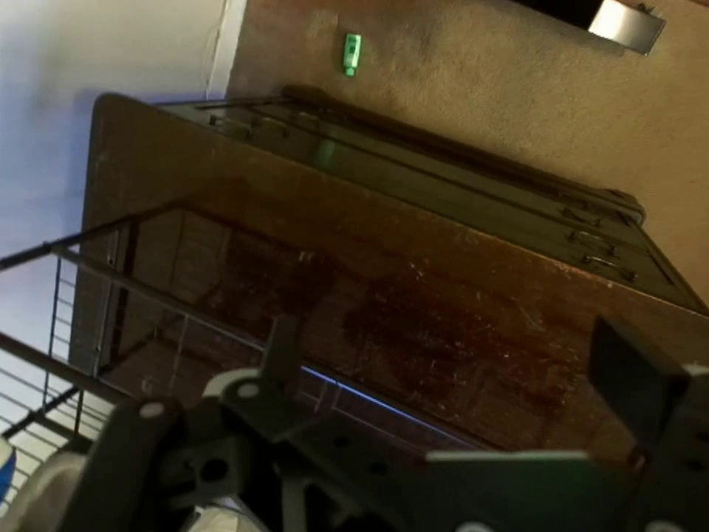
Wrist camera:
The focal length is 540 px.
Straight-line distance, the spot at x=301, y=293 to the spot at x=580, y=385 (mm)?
Approx. 385 millimetres
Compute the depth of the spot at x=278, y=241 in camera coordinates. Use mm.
Approx. 743 millimetres
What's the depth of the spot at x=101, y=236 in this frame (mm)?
Approx. 741 millimetres
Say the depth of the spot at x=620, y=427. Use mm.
Approx. 699 millimetres
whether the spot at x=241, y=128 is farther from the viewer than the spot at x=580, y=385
Yes
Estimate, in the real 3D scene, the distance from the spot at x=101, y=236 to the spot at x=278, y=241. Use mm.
Approx. 243 millimetres
